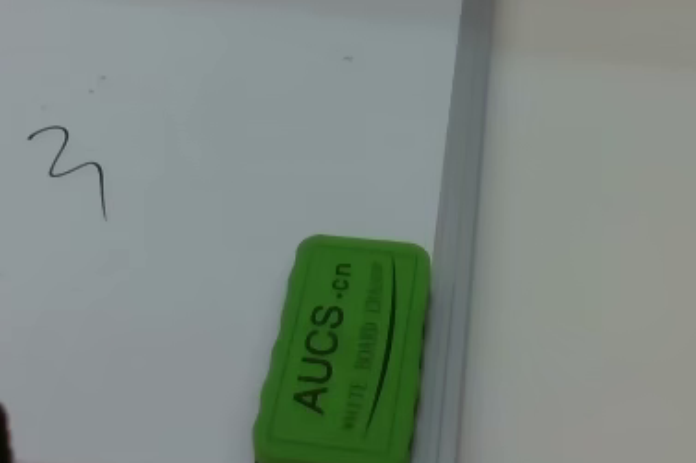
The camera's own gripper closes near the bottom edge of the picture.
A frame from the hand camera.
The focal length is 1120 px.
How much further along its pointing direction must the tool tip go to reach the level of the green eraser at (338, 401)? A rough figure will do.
25 centimeters

